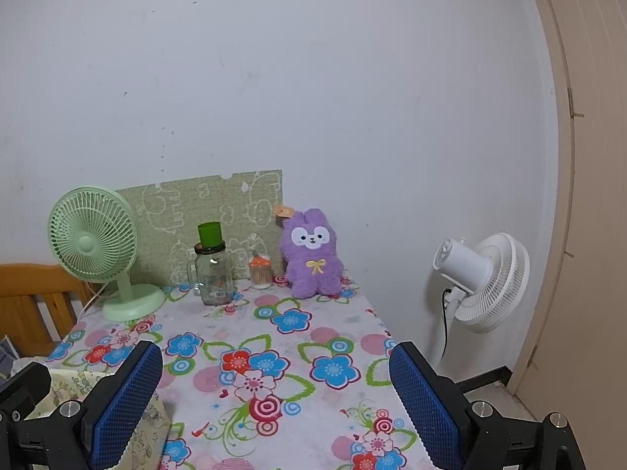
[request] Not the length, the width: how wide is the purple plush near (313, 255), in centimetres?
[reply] About 13.2 centimetres
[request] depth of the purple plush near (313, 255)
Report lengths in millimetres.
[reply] About 697 millimetres
